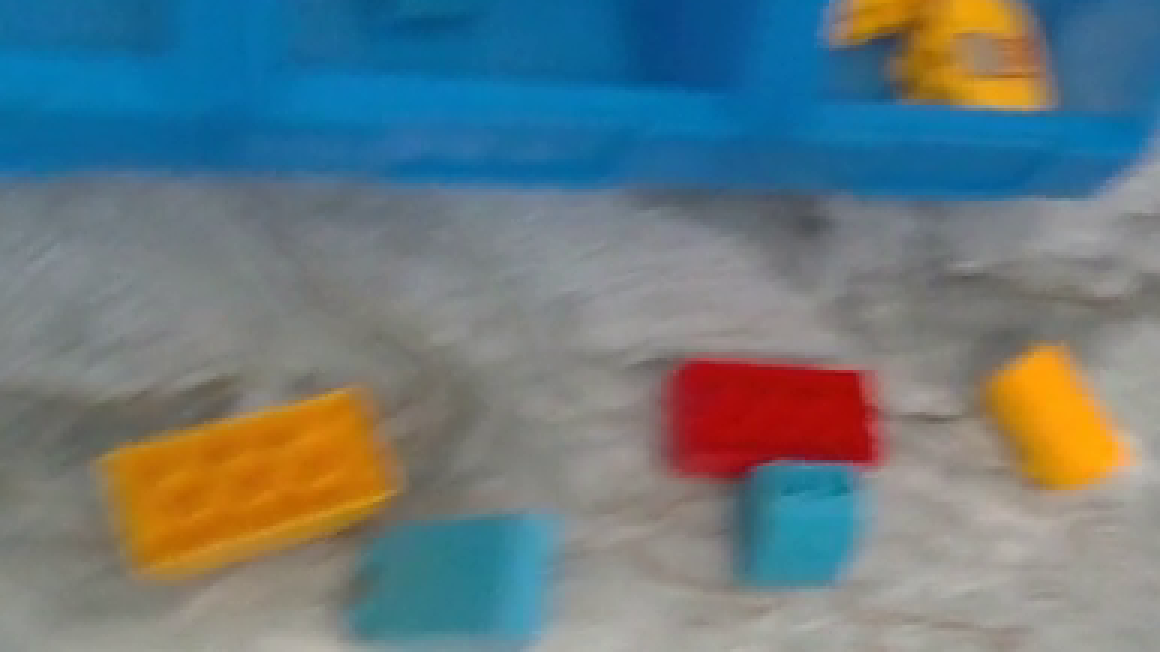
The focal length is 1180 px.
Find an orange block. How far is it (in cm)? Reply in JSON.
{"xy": [1053, 416], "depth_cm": 38.9}
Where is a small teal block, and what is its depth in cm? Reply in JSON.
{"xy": [803, 521], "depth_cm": 34.3}
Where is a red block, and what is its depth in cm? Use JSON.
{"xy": [773, 416], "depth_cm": 35.8}
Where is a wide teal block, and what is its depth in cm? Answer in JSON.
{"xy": [455, 584], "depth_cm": 29.2}
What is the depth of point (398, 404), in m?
0.340
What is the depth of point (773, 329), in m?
0.396
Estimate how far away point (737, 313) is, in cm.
39.2
